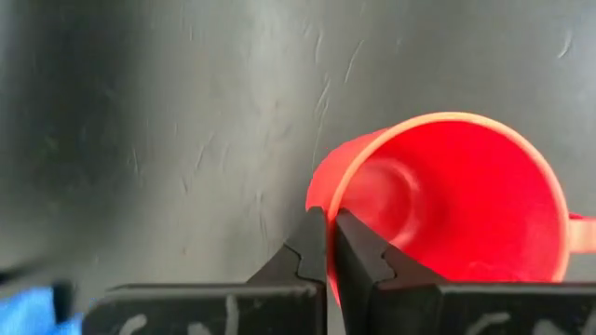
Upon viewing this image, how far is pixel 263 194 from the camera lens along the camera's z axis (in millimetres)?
198

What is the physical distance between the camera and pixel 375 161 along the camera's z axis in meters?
0.17

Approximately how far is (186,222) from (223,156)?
49 millimetres

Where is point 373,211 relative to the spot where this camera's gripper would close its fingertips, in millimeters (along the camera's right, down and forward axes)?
(31, 4, 60)

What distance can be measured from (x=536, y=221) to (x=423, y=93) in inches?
4.69

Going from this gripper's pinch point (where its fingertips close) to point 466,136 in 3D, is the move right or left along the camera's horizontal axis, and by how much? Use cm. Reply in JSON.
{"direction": "right", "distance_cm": 5.4}

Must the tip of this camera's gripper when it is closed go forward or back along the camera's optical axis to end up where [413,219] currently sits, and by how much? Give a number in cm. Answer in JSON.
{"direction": "forward", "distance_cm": 5.7}

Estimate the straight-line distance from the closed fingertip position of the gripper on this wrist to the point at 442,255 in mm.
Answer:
71

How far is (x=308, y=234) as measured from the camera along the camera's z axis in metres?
0.08

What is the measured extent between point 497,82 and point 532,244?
139 millimetres

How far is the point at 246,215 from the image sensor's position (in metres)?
0.20

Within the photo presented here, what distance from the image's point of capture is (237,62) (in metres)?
0.21

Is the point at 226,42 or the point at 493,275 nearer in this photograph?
the point at 493,275

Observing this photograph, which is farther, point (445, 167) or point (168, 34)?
point (168, 34)

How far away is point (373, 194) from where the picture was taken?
0.553 feet

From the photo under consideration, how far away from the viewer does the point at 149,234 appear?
0.641 ft

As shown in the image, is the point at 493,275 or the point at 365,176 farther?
the point at 365,176

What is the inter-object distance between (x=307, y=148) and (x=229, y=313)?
169 millimetres

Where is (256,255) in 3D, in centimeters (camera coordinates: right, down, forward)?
(-2.8, 5.5, 19.3)

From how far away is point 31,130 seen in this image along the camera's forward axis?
0.667 feet

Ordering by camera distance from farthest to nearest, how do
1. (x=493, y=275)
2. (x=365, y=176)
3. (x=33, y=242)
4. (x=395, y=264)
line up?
1. (x=33, y=242)
2. (x=365, y=176)
3. (x=493, y=275)
4. (x=395, y=264)

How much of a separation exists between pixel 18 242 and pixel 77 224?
0.04 metres

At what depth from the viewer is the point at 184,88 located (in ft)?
0.68

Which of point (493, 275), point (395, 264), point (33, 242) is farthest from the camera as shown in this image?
point (33, 242)

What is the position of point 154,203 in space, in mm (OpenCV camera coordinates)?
(-96, 22, 197)

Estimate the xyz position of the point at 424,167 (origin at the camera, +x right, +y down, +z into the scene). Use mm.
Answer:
(63, -2, 153)

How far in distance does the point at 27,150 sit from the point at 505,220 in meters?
0.28
